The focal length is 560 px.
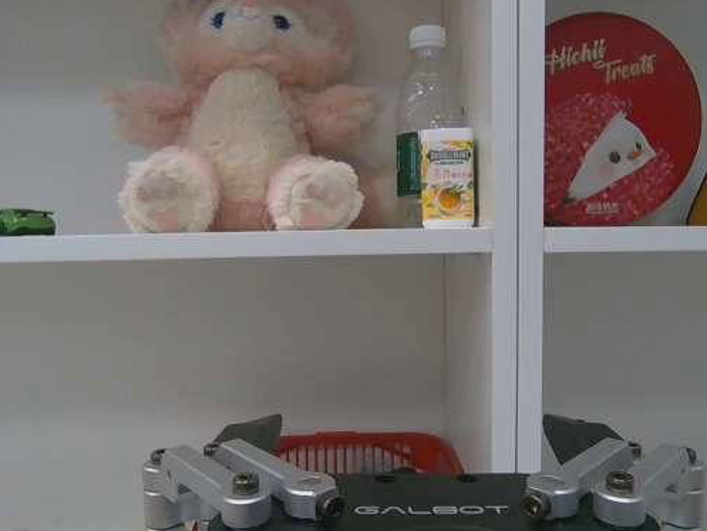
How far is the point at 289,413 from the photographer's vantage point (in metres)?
0.648

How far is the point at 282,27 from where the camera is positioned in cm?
53.3

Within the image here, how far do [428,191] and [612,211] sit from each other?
0.758 feet

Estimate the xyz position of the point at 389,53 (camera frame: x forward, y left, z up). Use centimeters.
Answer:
(62.7, -4.0, 23.2)

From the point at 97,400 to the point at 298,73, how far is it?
1.403ft

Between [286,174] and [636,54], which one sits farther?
[636,54]

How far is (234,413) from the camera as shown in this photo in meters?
0.649

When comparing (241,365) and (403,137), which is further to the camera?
(241,365)

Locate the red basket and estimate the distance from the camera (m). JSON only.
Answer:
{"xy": [367, 451], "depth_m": 0.637}

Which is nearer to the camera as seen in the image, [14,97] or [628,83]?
[628,83]

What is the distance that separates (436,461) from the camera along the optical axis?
0.602 metres

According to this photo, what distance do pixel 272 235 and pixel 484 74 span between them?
19.8cm

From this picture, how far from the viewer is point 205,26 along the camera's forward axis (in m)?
0.540

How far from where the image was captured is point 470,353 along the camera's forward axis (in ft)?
1.613

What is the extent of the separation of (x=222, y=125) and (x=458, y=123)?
20.9cm

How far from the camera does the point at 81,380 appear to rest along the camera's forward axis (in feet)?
2.128

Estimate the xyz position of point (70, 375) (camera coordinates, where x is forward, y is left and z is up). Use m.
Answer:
(0.648, 0.322, -0.126)

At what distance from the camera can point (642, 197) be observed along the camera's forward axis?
556 millimetres
